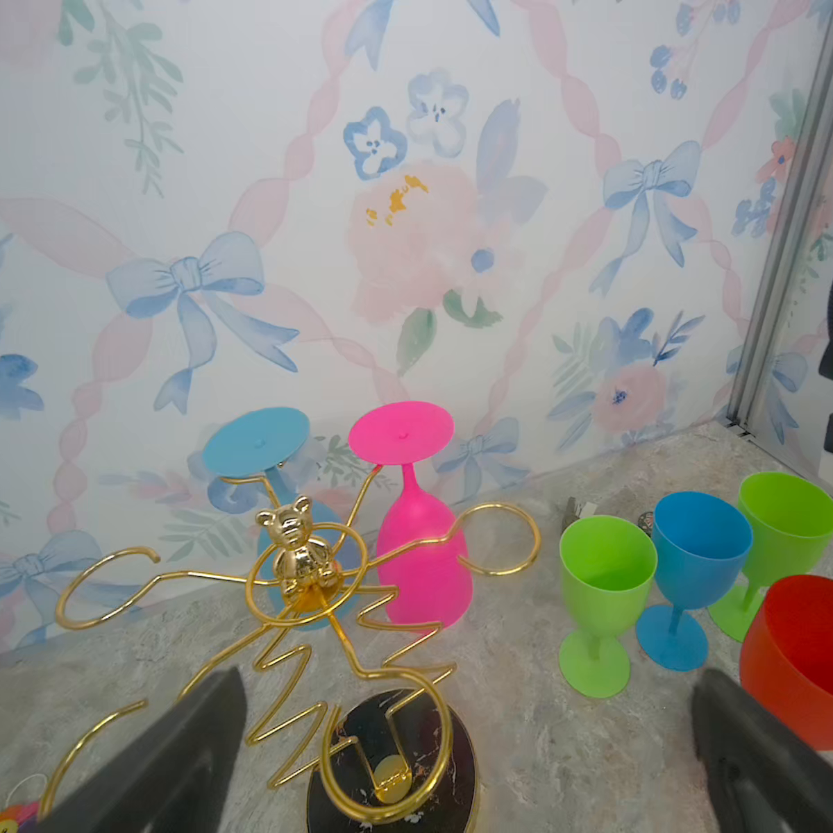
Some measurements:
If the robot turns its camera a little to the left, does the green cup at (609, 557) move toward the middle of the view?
no
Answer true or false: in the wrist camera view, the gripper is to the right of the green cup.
false
